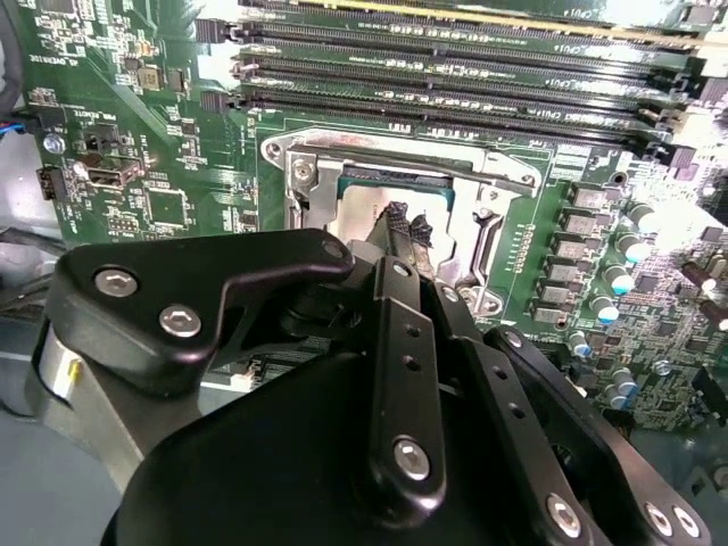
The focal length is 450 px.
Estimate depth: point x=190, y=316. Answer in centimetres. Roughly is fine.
Looking through the camera, point x=190, y=316 is about 7cm away.
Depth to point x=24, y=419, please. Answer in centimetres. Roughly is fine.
Point x=24, y=419 has a depth from the camera of 20cm.
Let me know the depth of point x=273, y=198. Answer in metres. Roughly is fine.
The distance from the camera to point x=273, y=198 is 0.18m.
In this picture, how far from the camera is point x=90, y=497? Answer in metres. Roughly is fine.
The estimated depth of point x=90, y=497 from the camera is 0.17m.
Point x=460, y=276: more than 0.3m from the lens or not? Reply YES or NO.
NO
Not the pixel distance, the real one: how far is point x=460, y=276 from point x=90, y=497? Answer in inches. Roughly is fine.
The direct distance between point x=460, y=276 and point x=90, y=497 works out to 7in.
